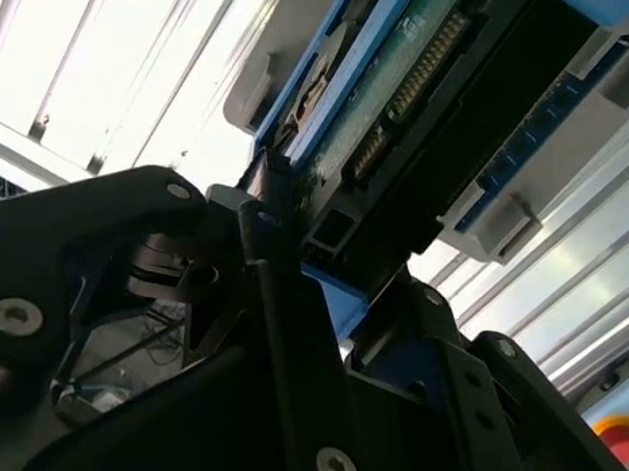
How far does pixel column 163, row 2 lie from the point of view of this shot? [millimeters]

290

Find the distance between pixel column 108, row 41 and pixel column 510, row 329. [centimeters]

34.5

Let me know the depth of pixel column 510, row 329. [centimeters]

41.7

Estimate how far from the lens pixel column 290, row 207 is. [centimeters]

13.2

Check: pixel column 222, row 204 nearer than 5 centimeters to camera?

no

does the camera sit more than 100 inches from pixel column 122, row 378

no

